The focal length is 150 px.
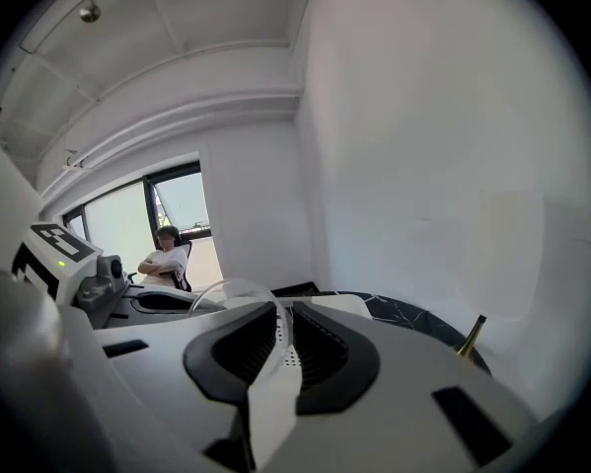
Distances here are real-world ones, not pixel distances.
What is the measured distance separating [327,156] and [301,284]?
4.804 feet

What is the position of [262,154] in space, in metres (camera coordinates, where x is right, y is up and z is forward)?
(-0.323, 0.825, 1.352)

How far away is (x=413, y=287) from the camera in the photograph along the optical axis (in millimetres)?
436

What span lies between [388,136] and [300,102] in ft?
3.400

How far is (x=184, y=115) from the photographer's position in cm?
84.2

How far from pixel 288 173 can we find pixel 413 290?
1404mm

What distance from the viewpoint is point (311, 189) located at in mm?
1284

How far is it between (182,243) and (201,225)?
1.562 ft

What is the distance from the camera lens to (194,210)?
1.731 metres

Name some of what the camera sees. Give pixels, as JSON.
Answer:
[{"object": "clear cup", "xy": [232, 298]}]

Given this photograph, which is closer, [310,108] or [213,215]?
[310,108]

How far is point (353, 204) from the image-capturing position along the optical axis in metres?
0.730

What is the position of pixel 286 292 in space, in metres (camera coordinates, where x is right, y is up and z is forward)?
(-0.108, -0.708, 1.806)

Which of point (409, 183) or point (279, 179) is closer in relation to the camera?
point (409, 183)

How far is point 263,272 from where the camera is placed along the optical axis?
1671 mm

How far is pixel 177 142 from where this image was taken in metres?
1.127

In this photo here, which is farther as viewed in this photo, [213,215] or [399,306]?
[213,215]

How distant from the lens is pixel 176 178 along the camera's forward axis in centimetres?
147.1
